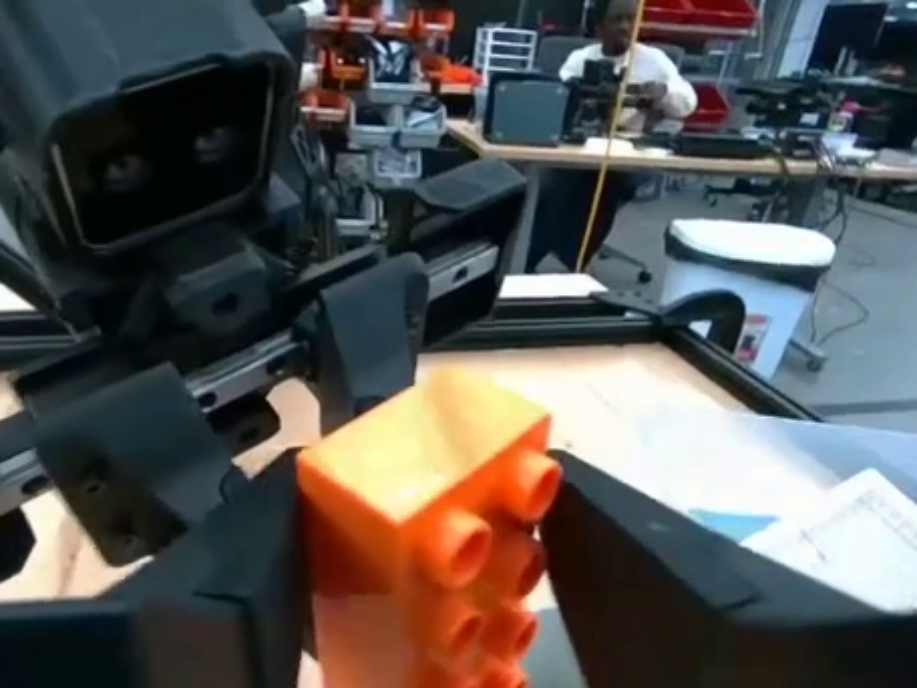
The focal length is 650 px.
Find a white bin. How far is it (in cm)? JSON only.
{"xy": [757, 260], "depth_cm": 179.4}
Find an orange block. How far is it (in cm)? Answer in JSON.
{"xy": [431, 479], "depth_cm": 8.2}
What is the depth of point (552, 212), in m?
2.298
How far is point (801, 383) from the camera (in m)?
2.434
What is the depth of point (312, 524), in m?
0.087
